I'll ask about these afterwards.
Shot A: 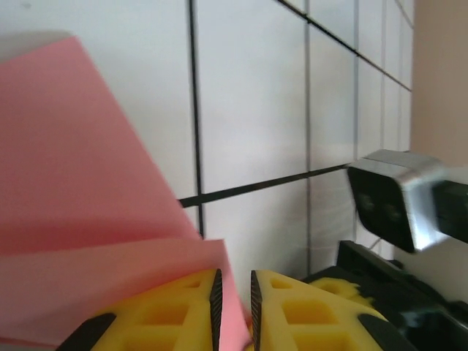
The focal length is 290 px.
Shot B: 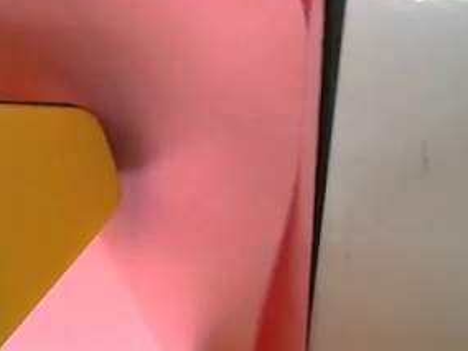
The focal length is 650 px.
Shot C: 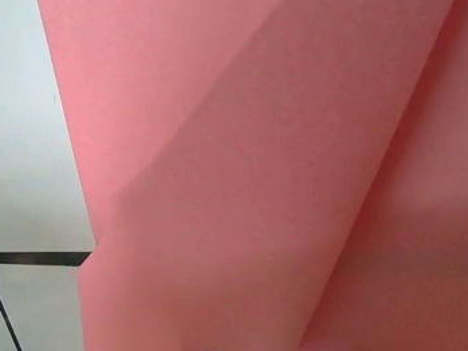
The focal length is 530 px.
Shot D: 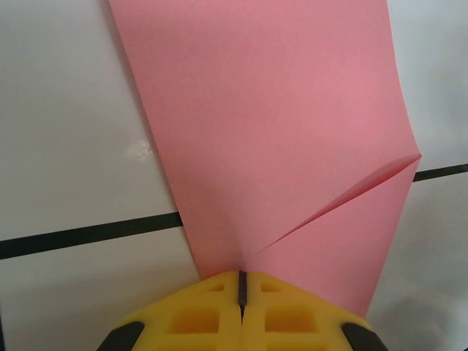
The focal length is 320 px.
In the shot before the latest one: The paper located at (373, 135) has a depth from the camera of 64 mm.
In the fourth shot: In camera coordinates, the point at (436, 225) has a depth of 143 mm.
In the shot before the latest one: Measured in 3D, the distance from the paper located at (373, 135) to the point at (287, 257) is 24 mm.
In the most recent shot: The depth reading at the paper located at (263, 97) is 93 mm.
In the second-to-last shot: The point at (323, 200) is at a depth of 71 mm.
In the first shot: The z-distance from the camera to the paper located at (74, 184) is 80 mm.
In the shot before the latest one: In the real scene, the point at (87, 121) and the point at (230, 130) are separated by 33 mm, point to point.
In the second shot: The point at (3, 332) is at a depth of 74 mm.
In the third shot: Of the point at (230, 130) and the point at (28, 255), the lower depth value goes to the point at (230, 130).
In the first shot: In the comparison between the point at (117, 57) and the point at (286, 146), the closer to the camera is the point at (117, 57).
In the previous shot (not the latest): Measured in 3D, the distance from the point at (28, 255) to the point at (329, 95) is 99 mm.
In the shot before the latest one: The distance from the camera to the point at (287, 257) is 78 mm.
